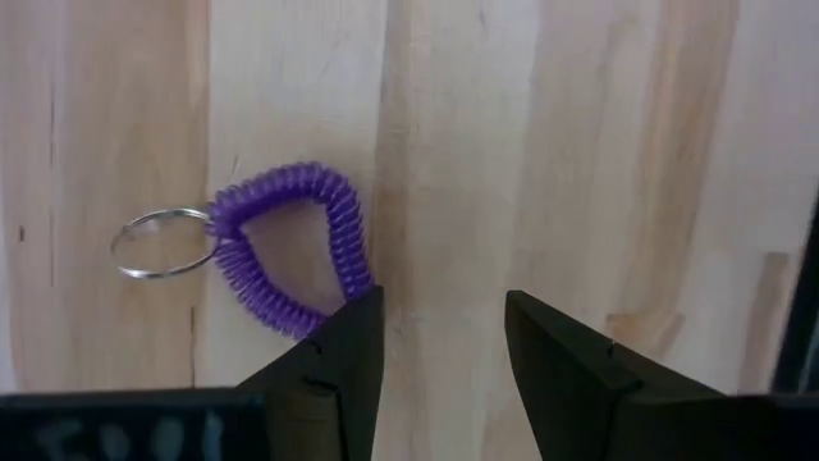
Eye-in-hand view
Input: You're trying to reach the purple keychain seen at (x=302, y=181). Move left or right?
Output: Left
Input: how far till the fingertips are even with the purple keychain seen at (x=302, y=181)
I need it in millimetres.
Output: 13 millimetres
